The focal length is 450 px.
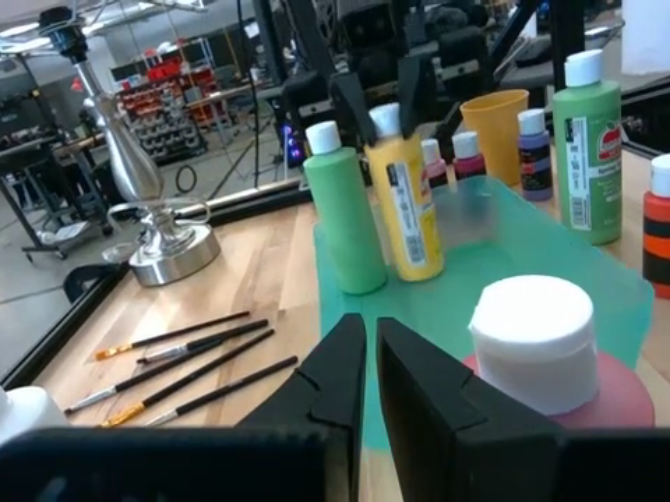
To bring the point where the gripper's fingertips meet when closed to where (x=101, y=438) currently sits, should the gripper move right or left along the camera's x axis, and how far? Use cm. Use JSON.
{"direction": "left", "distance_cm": 2.7}

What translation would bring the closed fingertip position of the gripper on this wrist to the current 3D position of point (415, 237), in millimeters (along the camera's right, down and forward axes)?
(56, -31, 254)

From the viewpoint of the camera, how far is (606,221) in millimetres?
369

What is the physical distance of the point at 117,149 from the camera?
1.729 ft

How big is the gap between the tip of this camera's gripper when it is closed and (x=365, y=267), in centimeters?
27.5

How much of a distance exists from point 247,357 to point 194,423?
0.063 m

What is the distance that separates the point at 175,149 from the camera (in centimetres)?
427.1

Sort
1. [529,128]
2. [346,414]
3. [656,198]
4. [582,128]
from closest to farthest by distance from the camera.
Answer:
[346,414]
[656,198]
[582,128]
[529,128]

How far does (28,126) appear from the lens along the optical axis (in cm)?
348.4

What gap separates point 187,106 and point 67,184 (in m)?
1.295

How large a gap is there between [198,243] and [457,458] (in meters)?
0.518

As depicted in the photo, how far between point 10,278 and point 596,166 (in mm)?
3662

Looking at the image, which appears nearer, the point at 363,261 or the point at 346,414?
the point at 346,414

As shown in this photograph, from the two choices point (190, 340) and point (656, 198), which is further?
point (190, 340)

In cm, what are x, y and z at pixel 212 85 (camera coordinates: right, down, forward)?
(-114.8, -154.9, 422.0)

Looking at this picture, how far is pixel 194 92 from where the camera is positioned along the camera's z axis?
165.80 inches

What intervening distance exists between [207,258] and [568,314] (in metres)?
0.489

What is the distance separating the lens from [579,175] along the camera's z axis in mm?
365

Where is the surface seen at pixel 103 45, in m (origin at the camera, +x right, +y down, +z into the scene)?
(-2.083, -1.854, 4.020)

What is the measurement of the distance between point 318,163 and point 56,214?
392.7 cm

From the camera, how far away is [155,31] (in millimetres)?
4050

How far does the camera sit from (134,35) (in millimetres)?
4032

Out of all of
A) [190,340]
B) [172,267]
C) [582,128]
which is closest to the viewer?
[582,128]

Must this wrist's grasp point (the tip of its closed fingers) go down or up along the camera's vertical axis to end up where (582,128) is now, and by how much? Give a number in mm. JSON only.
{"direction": "up", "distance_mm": 114}

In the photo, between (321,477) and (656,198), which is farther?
(656,198)

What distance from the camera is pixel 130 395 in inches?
13.98

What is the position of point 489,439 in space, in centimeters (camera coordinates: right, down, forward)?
(1.7, 2.1, 5.0)
